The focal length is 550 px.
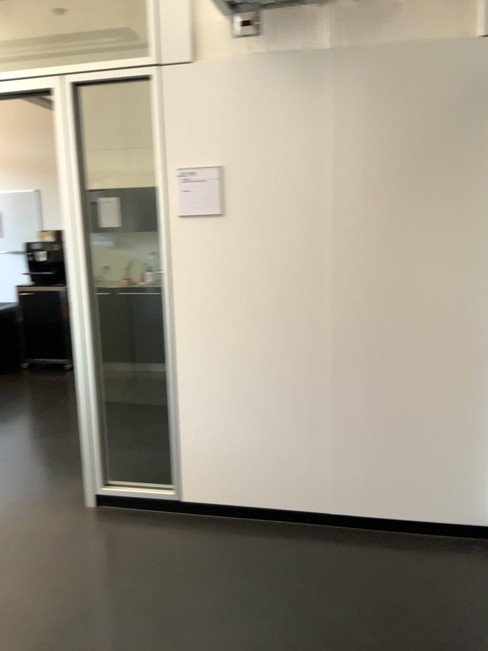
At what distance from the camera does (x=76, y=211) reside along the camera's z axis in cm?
257

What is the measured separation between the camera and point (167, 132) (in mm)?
2455

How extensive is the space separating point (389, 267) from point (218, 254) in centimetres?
76

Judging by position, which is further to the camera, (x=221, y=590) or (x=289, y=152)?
(x=289, y=152)

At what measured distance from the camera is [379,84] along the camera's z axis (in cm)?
225

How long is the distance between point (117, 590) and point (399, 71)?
2.39 meters

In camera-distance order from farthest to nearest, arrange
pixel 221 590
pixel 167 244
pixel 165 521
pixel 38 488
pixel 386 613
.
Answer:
1. pixel 38 488
2. pixel 165 521
3. pixel 167 244
4. pixel 221 590
5. pixel 386 613

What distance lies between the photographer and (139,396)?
15.5 feet

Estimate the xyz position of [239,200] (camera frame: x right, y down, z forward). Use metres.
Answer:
(-0.03, -0.55, 2.45)

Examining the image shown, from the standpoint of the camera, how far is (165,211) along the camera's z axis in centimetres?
251

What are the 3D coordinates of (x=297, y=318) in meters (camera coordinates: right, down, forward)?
(0.24, -0.03, 2.49)

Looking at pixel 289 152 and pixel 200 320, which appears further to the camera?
pixel 200 320

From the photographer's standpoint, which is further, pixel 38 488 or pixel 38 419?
pixel 38 419

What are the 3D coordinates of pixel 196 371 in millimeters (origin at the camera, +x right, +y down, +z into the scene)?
(-237, 230, 2629)

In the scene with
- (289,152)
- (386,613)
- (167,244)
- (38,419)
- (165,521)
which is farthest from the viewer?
(38,419)

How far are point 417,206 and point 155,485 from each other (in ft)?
6.13

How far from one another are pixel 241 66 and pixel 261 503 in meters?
2.03

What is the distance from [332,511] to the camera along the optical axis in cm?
262

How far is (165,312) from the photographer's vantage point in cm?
262

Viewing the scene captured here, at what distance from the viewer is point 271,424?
2.60 m

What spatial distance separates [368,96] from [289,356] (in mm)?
1163

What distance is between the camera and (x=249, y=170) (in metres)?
2.42

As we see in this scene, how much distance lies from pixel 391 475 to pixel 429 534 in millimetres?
315
